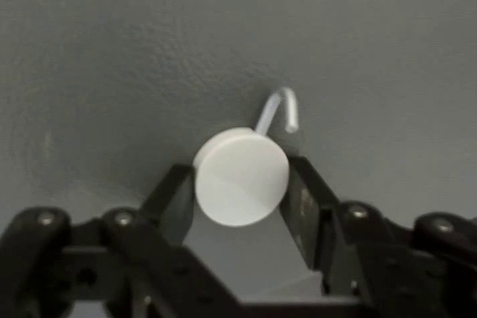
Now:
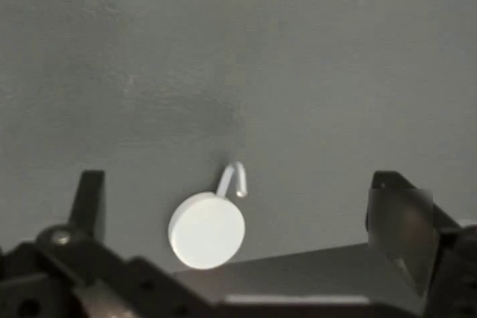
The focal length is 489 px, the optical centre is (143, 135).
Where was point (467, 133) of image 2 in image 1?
out of view
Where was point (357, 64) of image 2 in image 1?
[354, 33]
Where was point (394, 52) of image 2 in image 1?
[406, 2]
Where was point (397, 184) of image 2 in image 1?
on the gripper
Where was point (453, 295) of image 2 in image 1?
on the gripper
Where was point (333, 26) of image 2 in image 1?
out of view
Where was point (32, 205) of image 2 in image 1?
out of view
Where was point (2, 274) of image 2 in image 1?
on the gripper
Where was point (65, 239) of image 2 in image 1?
on the gripper
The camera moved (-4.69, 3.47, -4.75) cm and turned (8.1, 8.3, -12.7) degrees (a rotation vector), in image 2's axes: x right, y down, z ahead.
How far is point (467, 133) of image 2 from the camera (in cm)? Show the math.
In image 1: out of view, so can't triangulate
Depth ≈ 24.2 cm
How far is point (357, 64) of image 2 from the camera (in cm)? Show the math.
In image 1: (354, 33)
Lens distortion: small
With the camera's turn undone = (354, 33) rotated by (-8.1, -8.3, 12.7) degrees = (281, 144)
Parallax in y = 144 - 64 = 80 px
Pixels from centre = 144 - 135 = 9 px
Depth = (focal length × move down - pixels from centre × move ahead) / parallax = (489 × 3.47 - 9 × (-4.75)) / 80 = (1696.83 - (-42.75)) / 80 = 1739.58 / 80 = 21.7 cm
